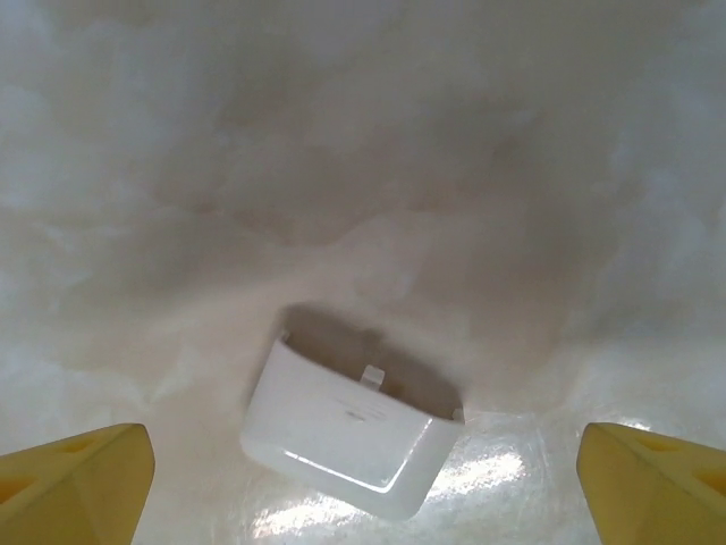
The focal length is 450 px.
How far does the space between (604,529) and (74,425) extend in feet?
0.481

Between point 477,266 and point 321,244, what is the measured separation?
41 millimetres

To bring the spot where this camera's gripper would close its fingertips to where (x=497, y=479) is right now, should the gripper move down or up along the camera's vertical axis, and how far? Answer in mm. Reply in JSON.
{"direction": "down", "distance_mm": 21}

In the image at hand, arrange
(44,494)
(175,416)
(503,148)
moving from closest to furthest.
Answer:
(44,494) → (503,148) → (175,416)

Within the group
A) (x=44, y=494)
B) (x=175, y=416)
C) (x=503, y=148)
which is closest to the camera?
(x=44, y=494)

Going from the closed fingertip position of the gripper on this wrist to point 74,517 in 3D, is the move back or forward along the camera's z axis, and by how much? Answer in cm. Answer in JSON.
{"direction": "back", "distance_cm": 2.3}

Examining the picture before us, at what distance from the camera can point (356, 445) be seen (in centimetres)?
11.6

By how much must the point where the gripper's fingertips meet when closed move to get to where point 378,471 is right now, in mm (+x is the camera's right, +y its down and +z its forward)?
(3, 16, 25)

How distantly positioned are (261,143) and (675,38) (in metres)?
0.100

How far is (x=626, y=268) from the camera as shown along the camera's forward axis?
4.34 inches

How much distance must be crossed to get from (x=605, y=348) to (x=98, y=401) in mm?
146

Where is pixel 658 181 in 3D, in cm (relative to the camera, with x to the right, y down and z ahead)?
(7.1, -2.3, 10.6)

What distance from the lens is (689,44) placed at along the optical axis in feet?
0.328

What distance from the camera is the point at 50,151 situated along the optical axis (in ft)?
0.401

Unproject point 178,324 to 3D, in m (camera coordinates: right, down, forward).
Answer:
(-0.053, 0.013, 0.127)

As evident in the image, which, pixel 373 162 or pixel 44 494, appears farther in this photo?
pixel 373 162

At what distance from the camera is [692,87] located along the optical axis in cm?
10.1

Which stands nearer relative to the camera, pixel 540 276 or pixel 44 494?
pixel 44 494

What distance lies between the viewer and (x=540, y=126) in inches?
4.20

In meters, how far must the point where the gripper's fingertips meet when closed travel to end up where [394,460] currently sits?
0.028

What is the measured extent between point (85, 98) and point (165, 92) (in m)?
0.023

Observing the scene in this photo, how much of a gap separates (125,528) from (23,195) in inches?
3.82

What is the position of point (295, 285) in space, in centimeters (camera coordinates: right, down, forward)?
(-1.8, 0.2, 12.1)

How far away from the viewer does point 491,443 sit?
0.403 ft

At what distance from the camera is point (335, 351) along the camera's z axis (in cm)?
12.3

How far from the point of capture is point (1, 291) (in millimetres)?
132

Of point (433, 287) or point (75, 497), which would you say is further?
point (433, 287)
